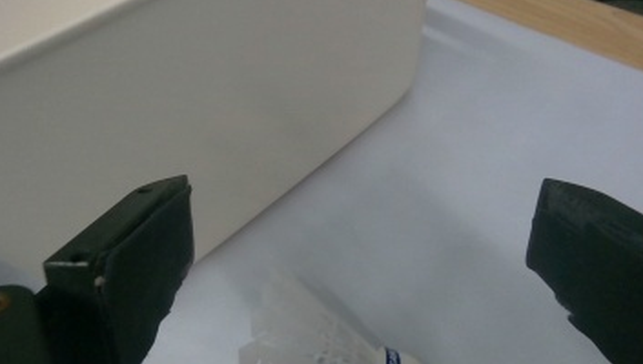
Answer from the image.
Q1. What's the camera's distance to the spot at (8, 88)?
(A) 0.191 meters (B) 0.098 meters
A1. (B)

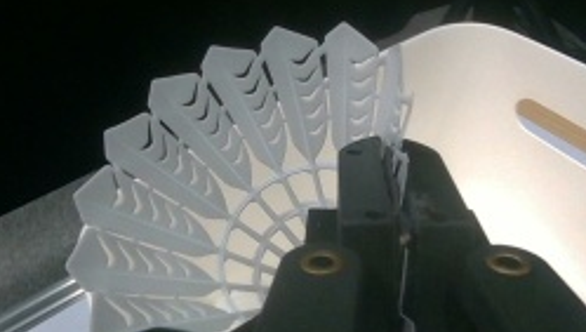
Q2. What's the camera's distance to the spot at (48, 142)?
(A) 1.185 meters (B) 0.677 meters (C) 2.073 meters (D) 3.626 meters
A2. (A)

